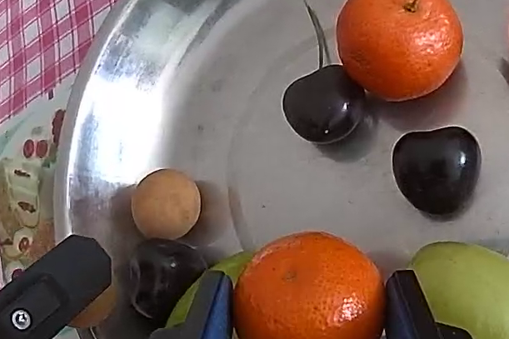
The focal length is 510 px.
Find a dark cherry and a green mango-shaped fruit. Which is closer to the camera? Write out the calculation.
Dark cherry: at (436, 166), depth ≈ 14.8 cm
Green mango-shaped fruit: at (473, 290), depth ≈ 12.3 cm
Comparison: 12.3 < 14.8
Closer to the camera: green mango-shaped fruit
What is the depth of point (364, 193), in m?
0.176
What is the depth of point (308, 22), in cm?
19.9
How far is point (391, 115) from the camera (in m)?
0.179
